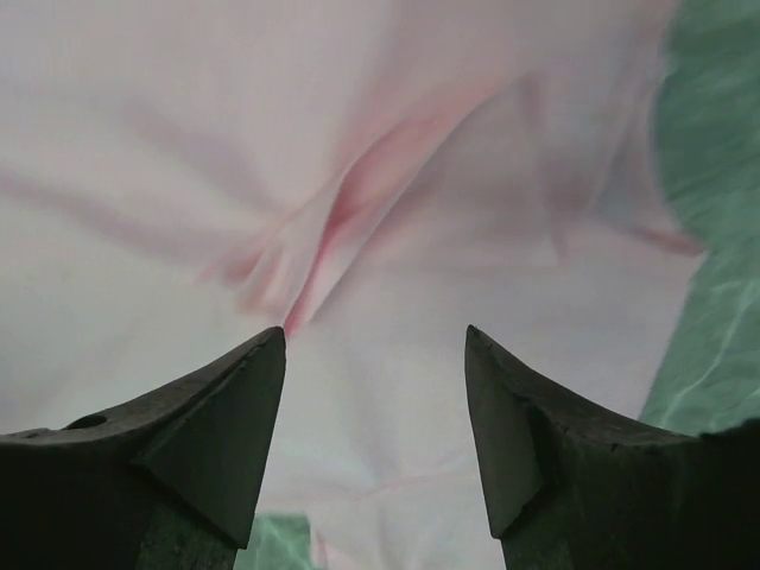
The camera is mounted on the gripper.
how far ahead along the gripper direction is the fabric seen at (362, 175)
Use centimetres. 8.9
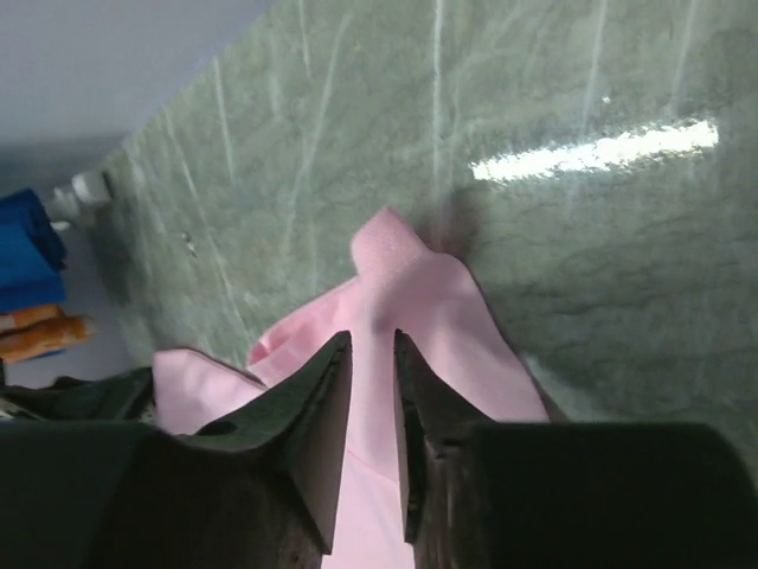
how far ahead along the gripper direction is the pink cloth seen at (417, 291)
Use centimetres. 0.9
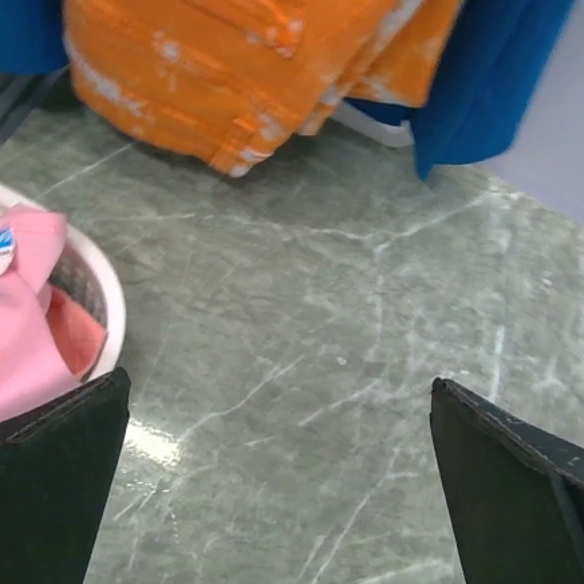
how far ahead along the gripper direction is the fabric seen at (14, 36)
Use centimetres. 27.9
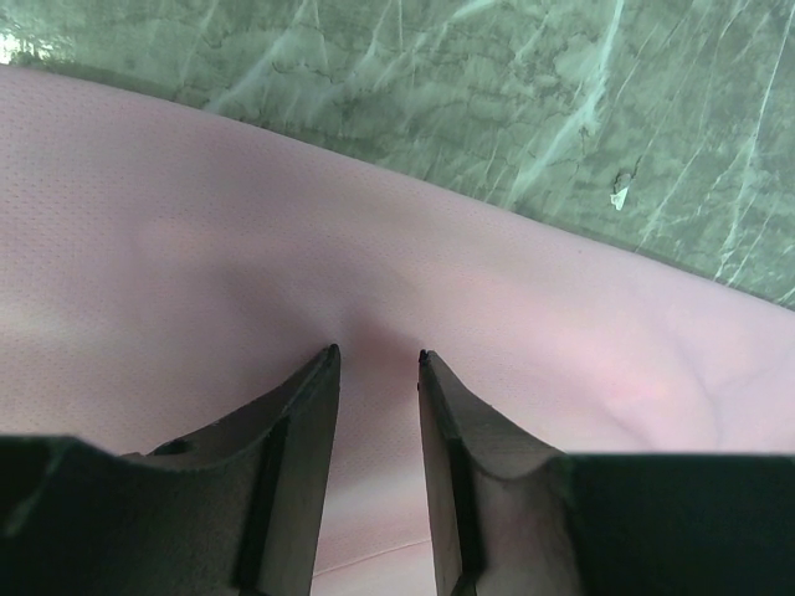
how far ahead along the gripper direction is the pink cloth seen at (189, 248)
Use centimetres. 0.6
